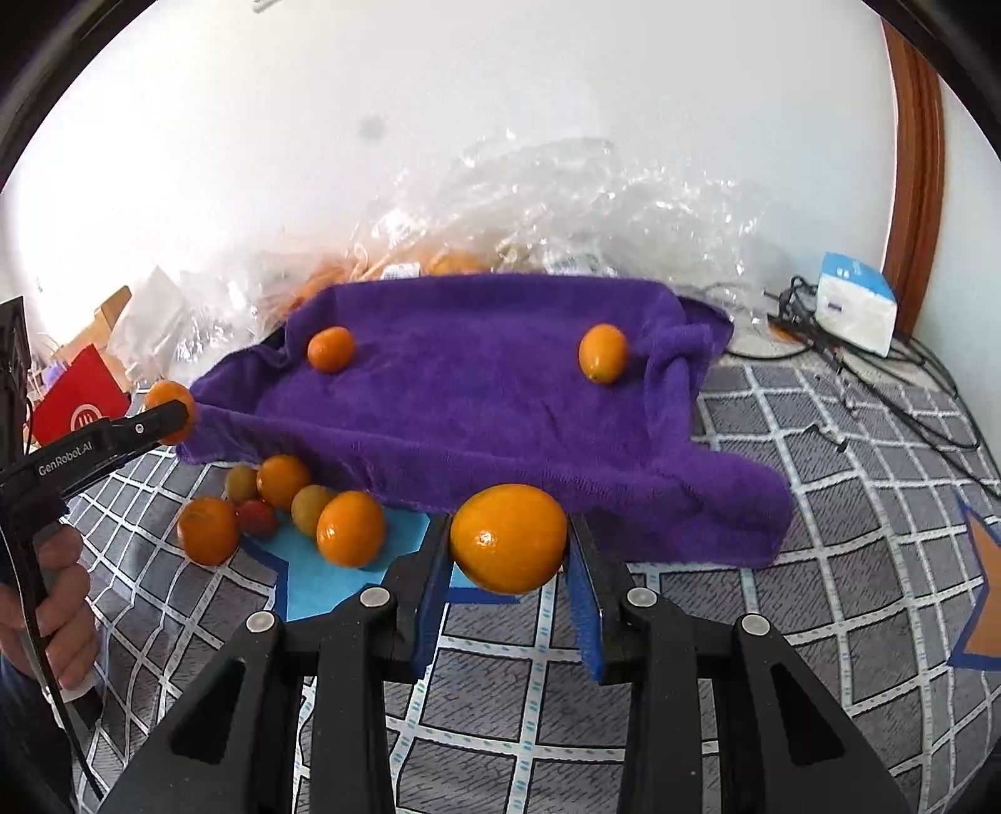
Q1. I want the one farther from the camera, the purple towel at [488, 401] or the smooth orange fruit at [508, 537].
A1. I think the purple towel.

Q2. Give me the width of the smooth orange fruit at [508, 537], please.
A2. I'd estimate 0.032 m.

